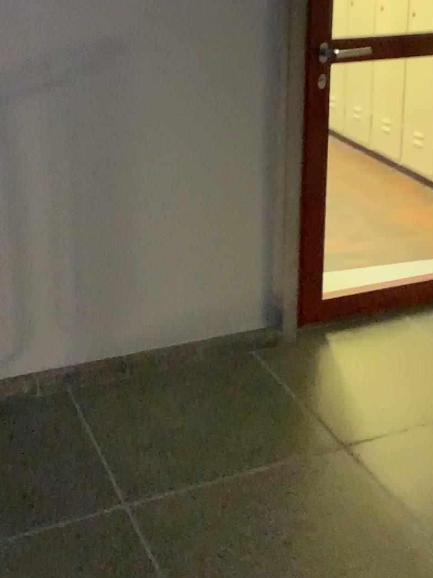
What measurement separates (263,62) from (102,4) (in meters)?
0.58

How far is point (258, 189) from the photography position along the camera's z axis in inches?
119

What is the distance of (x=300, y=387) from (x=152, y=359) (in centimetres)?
54

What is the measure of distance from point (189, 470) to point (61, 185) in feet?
3.11

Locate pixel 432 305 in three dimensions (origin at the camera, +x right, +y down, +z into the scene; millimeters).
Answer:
(867, 65, 3522)

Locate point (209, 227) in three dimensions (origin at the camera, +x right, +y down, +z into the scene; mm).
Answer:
(-24, -212, 2989)

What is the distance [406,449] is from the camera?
103 inches

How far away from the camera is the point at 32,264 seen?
2.79m

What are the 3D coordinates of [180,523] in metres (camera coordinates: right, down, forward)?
(-0.09, 0.60, 2.33)

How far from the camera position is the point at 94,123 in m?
2.69

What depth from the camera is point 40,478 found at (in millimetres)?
2515

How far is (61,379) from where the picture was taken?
9.81 feet

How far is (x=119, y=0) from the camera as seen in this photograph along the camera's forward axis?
257cm

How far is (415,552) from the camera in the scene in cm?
221

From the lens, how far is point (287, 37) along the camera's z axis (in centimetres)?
280
